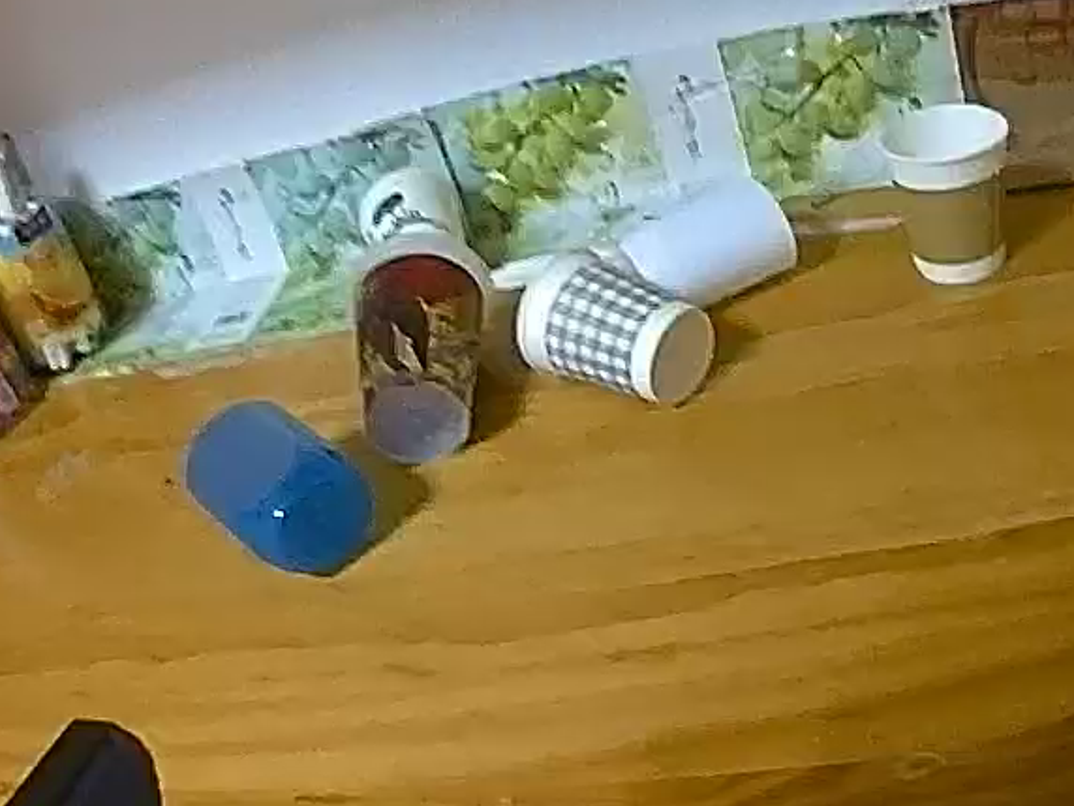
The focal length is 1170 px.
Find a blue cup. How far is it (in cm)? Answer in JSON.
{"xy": [280, 483], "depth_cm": 54.2}
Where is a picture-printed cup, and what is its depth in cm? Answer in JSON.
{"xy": [415, 348], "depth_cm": 60.0}
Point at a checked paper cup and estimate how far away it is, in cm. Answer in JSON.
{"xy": [613, 333], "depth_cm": 58.2}
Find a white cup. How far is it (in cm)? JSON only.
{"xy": [712, 239], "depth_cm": 64.7}
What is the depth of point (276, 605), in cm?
55.2
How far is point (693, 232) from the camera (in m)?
0.650
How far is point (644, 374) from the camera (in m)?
0.576
